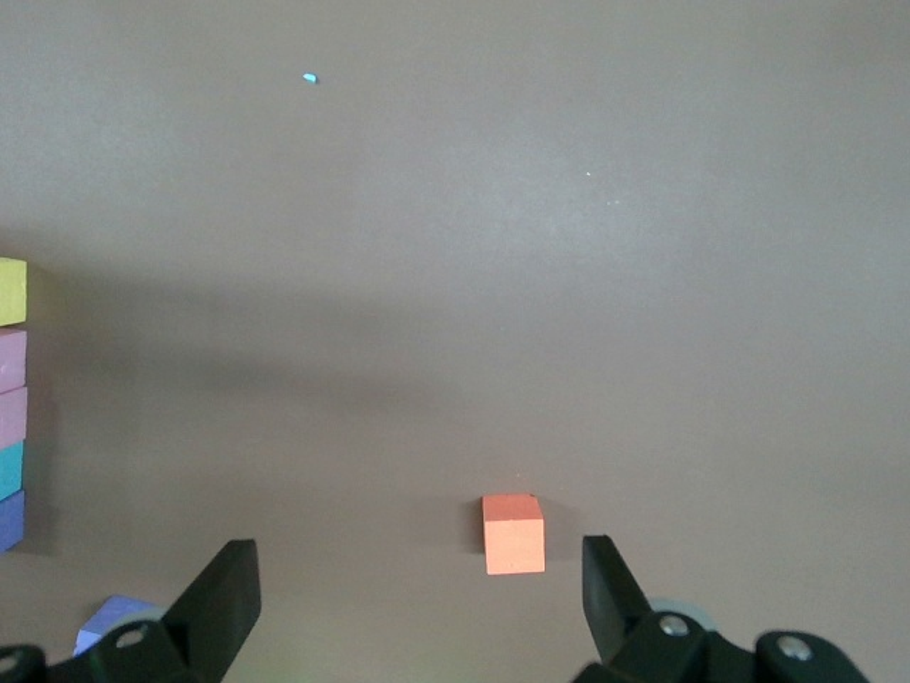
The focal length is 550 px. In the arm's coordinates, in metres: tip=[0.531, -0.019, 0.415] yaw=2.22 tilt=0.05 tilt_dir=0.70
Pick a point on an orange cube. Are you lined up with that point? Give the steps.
Orange cube: pixel (512, 532)
Spot straight below the gripper: (443, 332)
Offset right in the picture ≈ 0.068 m
Offset up in the picture ≈ -0.200 m
Picture right, in the arm's axes = (cos(yaw), sin(yaw)) = (cos(2.22), sin(2.22)) = (-0.605, 0.797)
Picture up, in the arm's axes = (-sin(yaw), cos(yaw)) = (-0.797, -0.605)
Move = offset right × picture right + offset up × picture up = 0.068 × (-0.605, 0.797) + (-0.200) × (-0.797, -0.605) = (0.118, 0.175) m
Goal = tip + move = (0.531, -0.019) + (0.118, 0.175) = (0.649, 0.156) m
Length of the move = √(0.118² + 0.175²) = 0.211 m
Lined up (within 0.02 m)? 0.211 ≥ 0.02, so no
